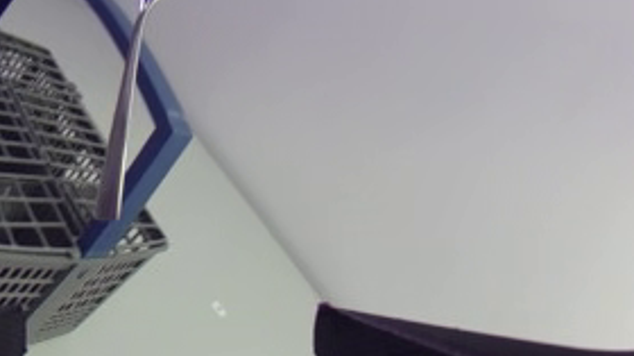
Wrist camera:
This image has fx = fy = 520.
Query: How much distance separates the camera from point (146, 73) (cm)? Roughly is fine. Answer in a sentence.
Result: Looking through the camera, point (146, 73) is about 24 cm away.
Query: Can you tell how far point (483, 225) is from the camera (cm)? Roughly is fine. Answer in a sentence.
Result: In this image, the depth of point (483, 225) is roughly 72 cm.
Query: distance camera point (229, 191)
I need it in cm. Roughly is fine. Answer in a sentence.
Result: Point (229, 191) appears at a camera distance of 80 cm.
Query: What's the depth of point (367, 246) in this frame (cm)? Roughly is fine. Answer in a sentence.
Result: From the viewpoint of this photo, point (367, 246) is 78 cm away.
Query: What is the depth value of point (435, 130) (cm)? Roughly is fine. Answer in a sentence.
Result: The distance from the camera to point (435, 130) comes out to 75 cm.
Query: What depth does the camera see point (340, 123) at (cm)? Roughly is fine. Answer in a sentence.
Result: The distance from the camera to point (340, 123) is 80 cm.
